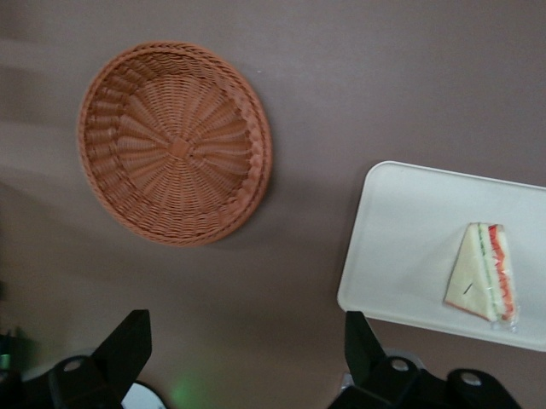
[INFO] the sandwich side-to-side offset from the jaws (metres): right: 0.31
[INFO] the cream tray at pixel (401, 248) approach depth from the gripper tips (metres): 0.36
[INFO] tip-to-round reddish-brown wicker basket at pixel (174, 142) offset (metres): left: 0.14, up: 0.10, forward: 0.37
[INFO] sideways alignment to the cream tray (metres): right: 0.22
[INFO] remaining stroke from the fingertips to the sandwich (metres): 0.29
